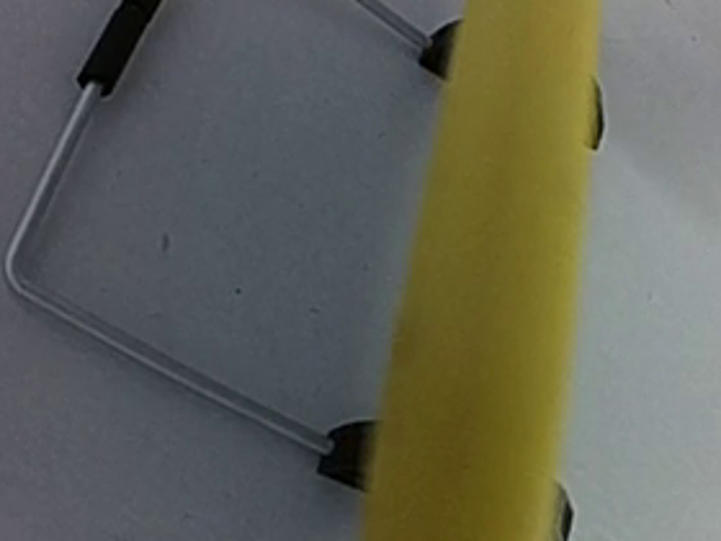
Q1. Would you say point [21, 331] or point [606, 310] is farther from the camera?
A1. point [606, 310]

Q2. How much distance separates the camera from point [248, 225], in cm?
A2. roughly 25.0 centimetres

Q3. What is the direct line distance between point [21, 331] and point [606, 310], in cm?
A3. roughly 20.9 centimetres

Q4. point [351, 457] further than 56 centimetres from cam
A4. nope

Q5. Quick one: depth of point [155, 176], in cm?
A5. roughly 24.0 centimetres

